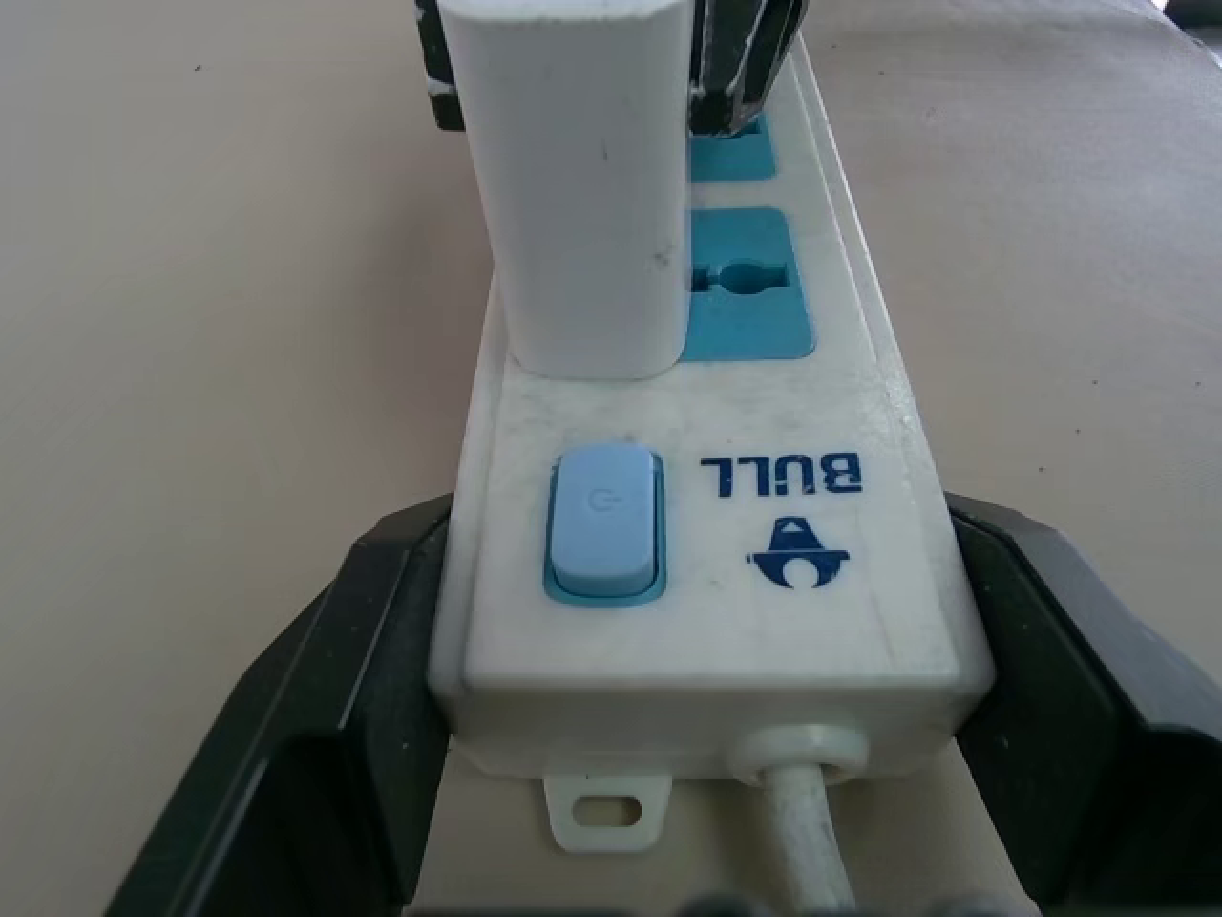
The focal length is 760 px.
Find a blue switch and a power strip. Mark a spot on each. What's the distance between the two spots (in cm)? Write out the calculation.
Blue switch: at (606, 526), depth ≈ 8.2 cm
Power strip: at (764, 478), depth ≈ 8.8 cm
Difference across the image ≈ 1.9 cm
Depth difference = 8.8 - 8.2 = 0.6 cm
Distance = √(difference across the image² + depth difference²) = √(1.9² + 0.6²) = 2.0 cm
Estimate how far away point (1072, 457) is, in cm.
13.0
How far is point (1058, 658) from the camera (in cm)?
6.6
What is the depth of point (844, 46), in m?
0.22
